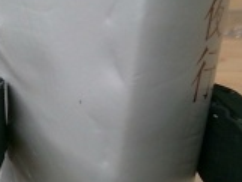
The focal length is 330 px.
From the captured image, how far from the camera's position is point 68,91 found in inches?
3.01

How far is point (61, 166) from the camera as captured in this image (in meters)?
0.083

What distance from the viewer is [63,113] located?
79mm

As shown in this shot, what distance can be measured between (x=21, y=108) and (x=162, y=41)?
46mm

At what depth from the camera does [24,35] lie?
0.084 meters

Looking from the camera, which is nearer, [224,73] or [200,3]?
[200,3]

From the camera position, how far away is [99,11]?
0.068 metres

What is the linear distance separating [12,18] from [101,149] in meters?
0.043

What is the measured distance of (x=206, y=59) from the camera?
73 mm

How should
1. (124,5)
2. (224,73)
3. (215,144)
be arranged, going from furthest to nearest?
(224,73) → (215,144) → (124,5)

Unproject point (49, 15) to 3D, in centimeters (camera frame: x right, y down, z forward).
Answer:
(-1.7, -1.8, 7.7)

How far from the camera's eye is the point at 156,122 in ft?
0.234

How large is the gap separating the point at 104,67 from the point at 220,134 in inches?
1.37

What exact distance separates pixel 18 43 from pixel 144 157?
45mm

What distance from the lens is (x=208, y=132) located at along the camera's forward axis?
0.291 ft

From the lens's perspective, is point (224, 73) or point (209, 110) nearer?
point (209, 110)

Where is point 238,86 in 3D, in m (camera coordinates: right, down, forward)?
(0.089, -0.003, 0.269)
